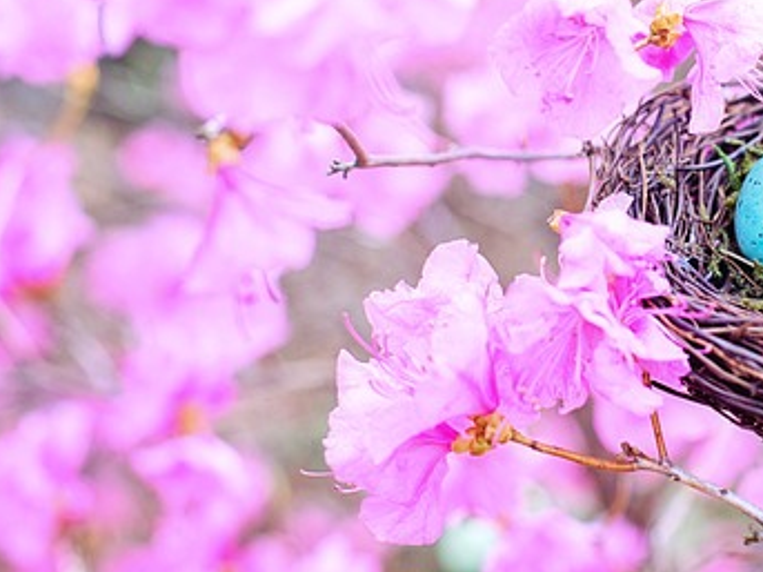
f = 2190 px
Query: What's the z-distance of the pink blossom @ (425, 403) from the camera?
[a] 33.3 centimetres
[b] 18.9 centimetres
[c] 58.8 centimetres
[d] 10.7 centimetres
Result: a
